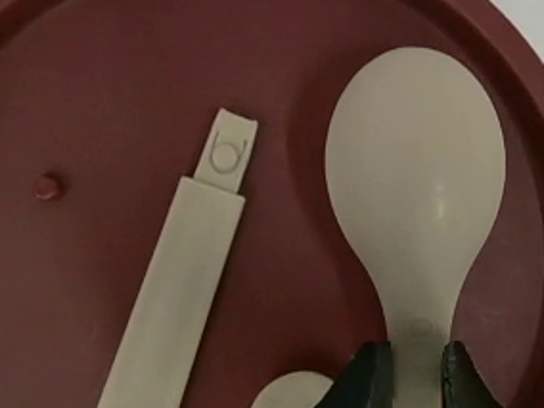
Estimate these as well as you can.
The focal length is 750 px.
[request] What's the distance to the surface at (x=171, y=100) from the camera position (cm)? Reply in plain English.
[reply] The surface at (x=171, y=100) lies at roughly 15.0 centimetres from the camera.
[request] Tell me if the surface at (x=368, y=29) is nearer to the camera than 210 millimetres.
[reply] yes
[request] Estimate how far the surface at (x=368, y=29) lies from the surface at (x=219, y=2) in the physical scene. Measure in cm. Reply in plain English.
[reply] The direct distance between the surface at (x=219, y=2) and the surface at (x=368, y=29) works out to 2.9 centimetres.
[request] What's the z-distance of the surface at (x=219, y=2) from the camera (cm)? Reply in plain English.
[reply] The camera is separated from the surface at (x=219, y=2) by 15.0 centimetres.
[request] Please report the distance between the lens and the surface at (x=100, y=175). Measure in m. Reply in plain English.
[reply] The z-distance from the camera to the surface at (x=100, y=175) is 0.150 metres.
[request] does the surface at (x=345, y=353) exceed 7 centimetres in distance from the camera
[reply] yes
